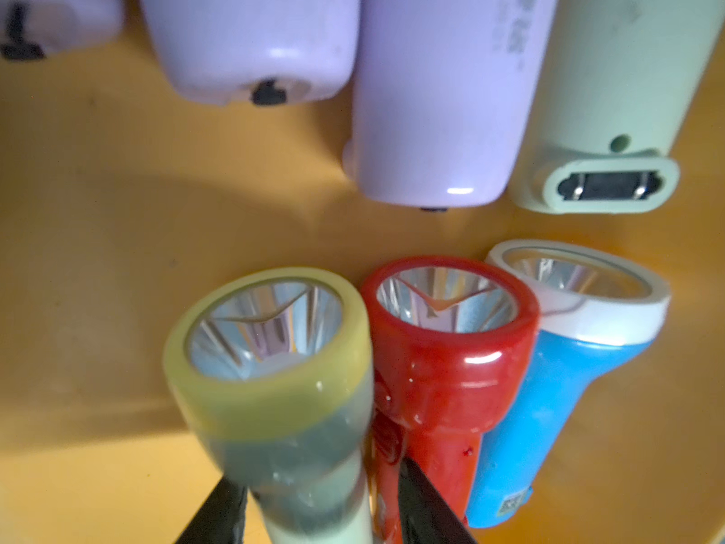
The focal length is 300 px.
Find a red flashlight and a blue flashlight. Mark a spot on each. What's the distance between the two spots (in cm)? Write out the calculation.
Red flashlight: at (451, 310), depth ≈ 8.4 cm
Blue flashlight: at (621, 301), depth ≈ 8.0 cm
Gap across the image ≈ 4.3 cm
Depth gap = 8.4 - 8.0 = 0.4 cm
Total distance = √(gap across the image² + depth gap²) = √(4.3² + 0.4²) = 4.3 cm
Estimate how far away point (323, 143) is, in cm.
8.3
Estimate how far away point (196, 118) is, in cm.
7.3
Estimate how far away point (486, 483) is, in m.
0.12
